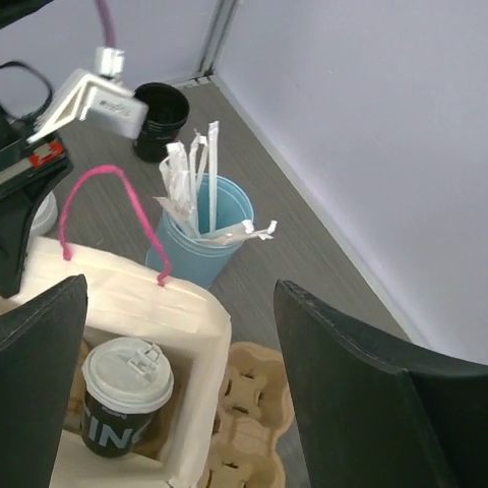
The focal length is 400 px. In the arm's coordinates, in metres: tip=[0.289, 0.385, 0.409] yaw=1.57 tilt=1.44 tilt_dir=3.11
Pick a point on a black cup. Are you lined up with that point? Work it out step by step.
Black cup: at (110, 434)
Spot straight below the gripper: (117, 405)
Offset right in the picture ≈ -0.002 m
Offset up in the picture ≈ -0.020 m
Picture right, in the arm's axes = (cos(yaw), sin(yaw)) = (cos(1.57), sin(1.57)) = (0.001, 1.000)
Picture up, in the arm's axes = (-sin(yaw), cos(yaw)) = (-1.000, 0.001)
Move = offset right * picture right + offset up * picture up = -0.002 * (0.001, 1.000) + (-0.020) * (-1.000, 0.001) = (0.020, -0.002) m
Goal = tip + move = (0.289, 0.385) + (0.020, -0.002) = (0.309, 0.383) m
Distance to move = sqrt(0.020^2 + (-0.002)^2) = 0.02010 m
Lined up (within 0.02 m)? 0.02010 >= 0.02, so no
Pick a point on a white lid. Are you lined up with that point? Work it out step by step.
White lid: at (128, 375)
Spot straight below the gripper: (117, 405)
Offset right in the picture ≈ 0.007 m
Offset up in the picture ≈ 0.026 m
Picture right, in the arm's axes = (cos(yaw), sin(yaw)) = (cos(1.57), sin(1.57)) = (0.001, 1.000)
Picture up, in the arm's axes = (-sin(yaw), cos(yaw)) = (-1.000, 0.001)
Move = offset right * picture right + offset up * picture up = 0.007 * (0.001, 1.000) + 0.026 * (-1.000, 0.001) = (-0.026, 0.007) m
Goal = tip + move = (0.289, 0.385) + (-0.026, 0.007) = (0.263, 0.392) m
Distance to move = sqrt((-0.026)^2 + 0.007^2) = 0.027 m
Lined up (within 0.02 m)? 0.027 >= 0.02, so no
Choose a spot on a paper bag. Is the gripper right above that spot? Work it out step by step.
Paper bag: at (176, 315)
Spot straight below the gripper: (117, 405)
Offset right in the picture ≈ 0.033 m
Offset up in the picture ≈ 0.055 m
Picture right, in the arm's axes = (cos(yaw), sin(yaw)) = (cos(1.57), sin(1.57)) = (0.001, 1.000)
Picture up, in the arm's axes = (-sin(yaw), cos(yaw)) = (-1.000, 0.001)
Move = offset right * picture right + offset up * picture up = 0.033 * (0.001, 1.000) + 0.055 * (-1.000, 0.001) = (-0.055, 0.033) m
Goal = tip + move = (0.289, 0.385) + (-0.055, 0.033) = (0.234, 0.418) m
Distance to move = sqrt((-0.055)^2 + 0.033^2) = 0.064 m
Lined up (within 0.02 m)? 0.064 >= 0.02, so no
